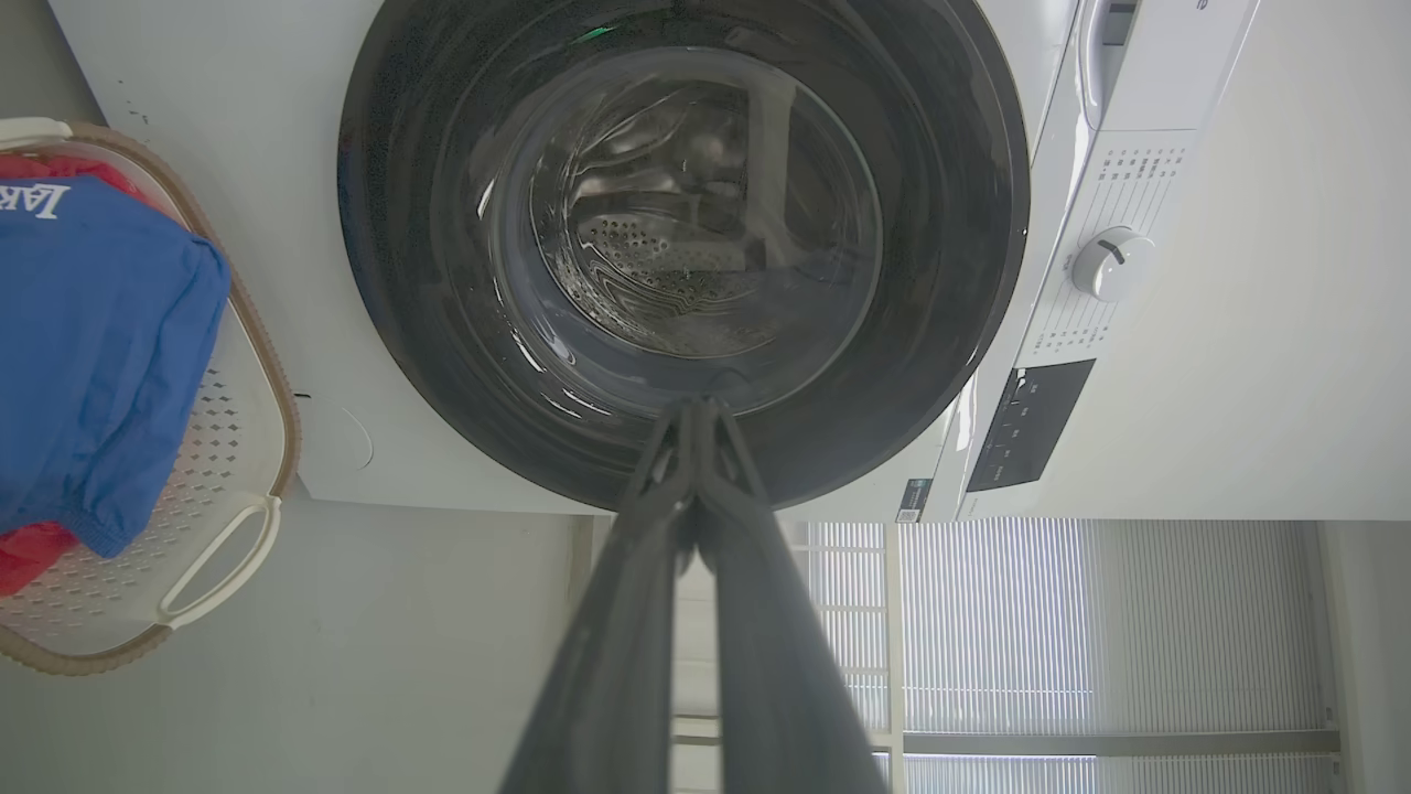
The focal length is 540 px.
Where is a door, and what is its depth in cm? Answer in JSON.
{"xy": [420, 276], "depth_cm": 42.2}
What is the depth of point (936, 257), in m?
0.399
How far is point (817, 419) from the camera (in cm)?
48.3
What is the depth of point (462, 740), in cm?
105.1
